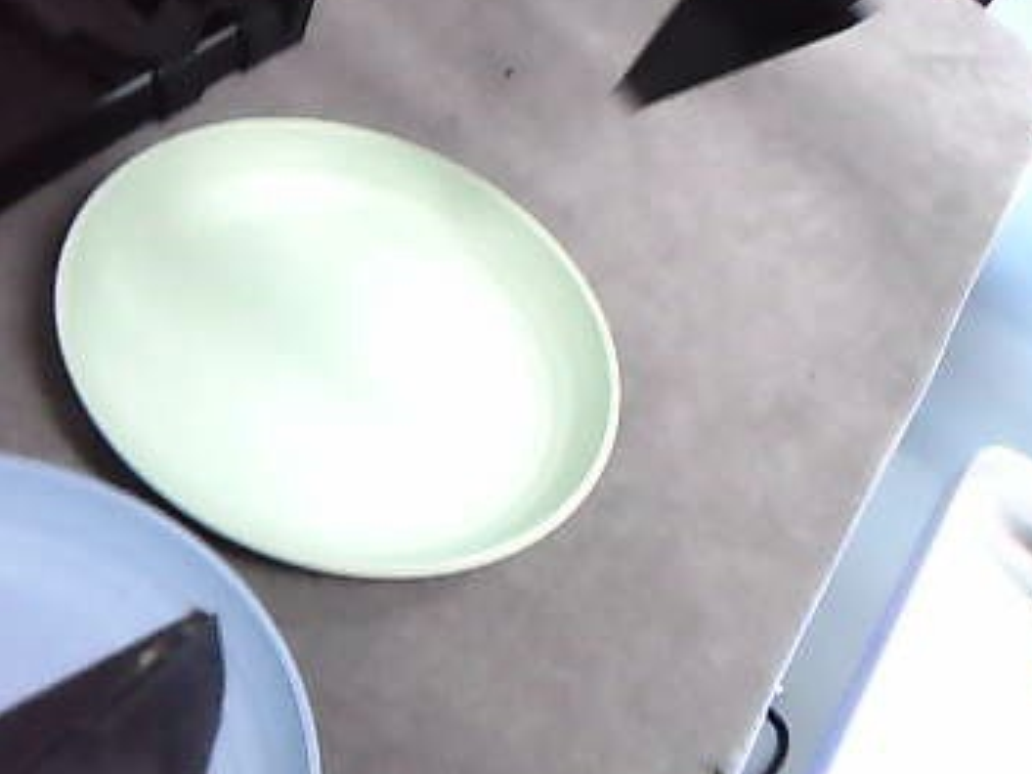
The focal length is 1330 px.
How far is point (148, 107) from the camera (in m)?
0.510
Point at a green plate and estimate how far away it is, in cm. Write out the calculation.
Pixel: (329, 335)
Edges: (76, 217), (595, 477)
Size in the image = sqrt((595 - 76)^2 + (477 - 217)^2) = 580 px
Real size ≈ 20.2 cm
Depth = focal length * real size / size in the image = 1330 * 20.2 / 580 = 46.3 cm
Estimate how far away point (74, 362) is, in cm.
42.5
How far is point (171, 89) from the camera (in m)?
0.516
